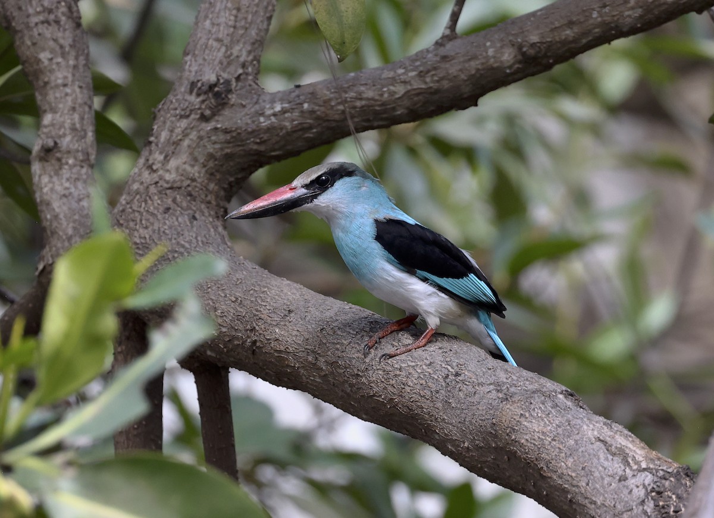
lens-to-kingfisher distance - 809 millimetres.
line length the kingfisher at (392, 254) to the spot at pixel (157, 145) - 194 millimetres.
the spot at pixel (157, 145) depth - 842 millimetres.
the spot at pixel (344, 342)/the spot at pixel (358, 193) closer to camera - The spot at pixel (344, 342).
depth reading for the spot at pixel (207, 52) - 856 millimetres.
